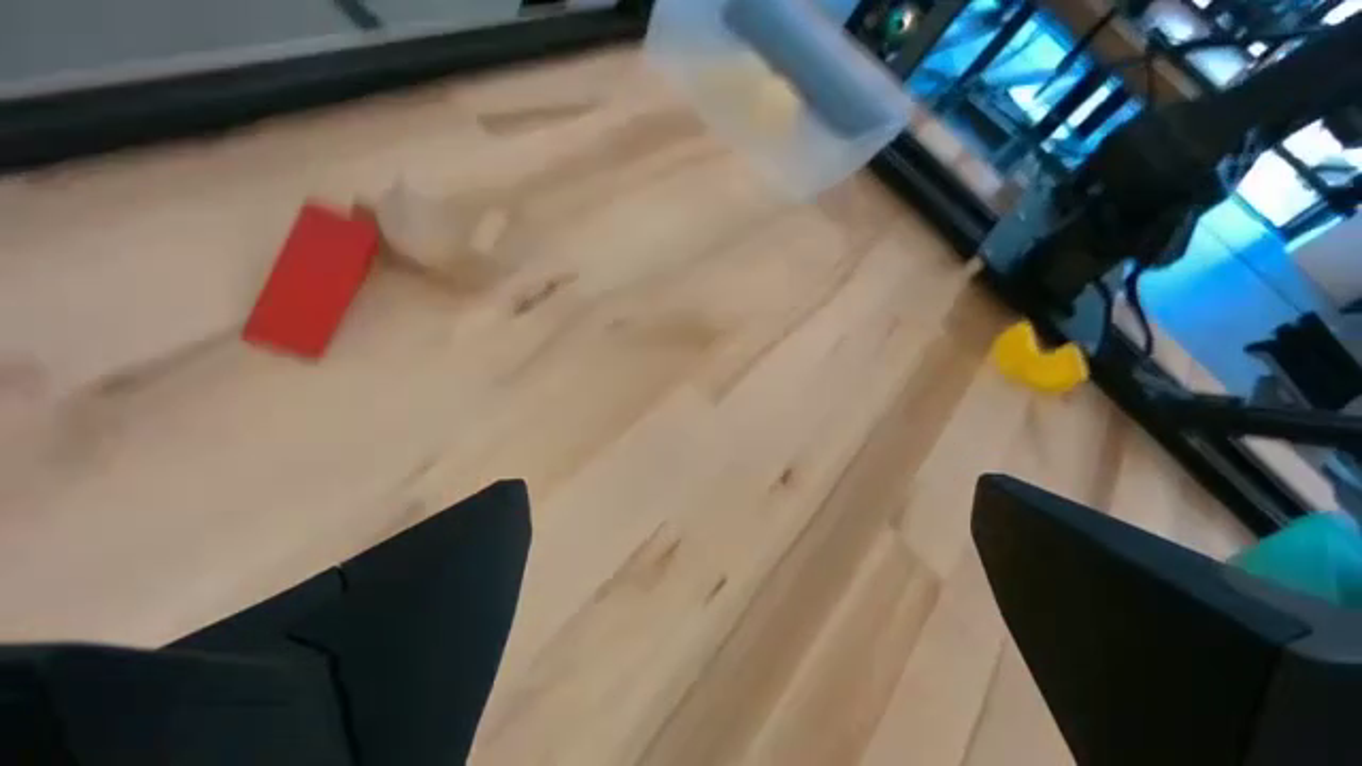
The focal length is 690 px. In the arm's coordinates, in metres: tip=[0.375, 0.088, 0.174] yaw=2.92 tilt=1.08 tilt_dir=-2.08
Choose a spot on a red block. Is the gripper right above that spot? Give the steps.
Red block: at (324, 262)
Spot straight below the gripper: (475, 731)
Error right in the image ≈ -0.100 m
Error up in the image ≈ 0.164 m
Image right, in the arm's axes = (cos(yaw), sin(yaw)) = (cos(2.92), sin(2.92)) = (-0.976, 0.220)
Image up, in the arm's axes = (-sin(yaw), cos(yaw)) = (-0.220, -0.976)
Move = error right * image right + error up * image up = -0.100 * (-0.976, 0.220) + 0.164 * (-0.220, -0.976) = (0.062, -0.182) m
Target = tip + move = (0.375, 0.088) + (0.062, -0.182) = (0.437, -0.094) m
Length of the move = sqrt(0.062^2 + (-0.182)^2) = 0.192 m
Lined up (within 0.02 m)? 0.192 >= 0.02, so no
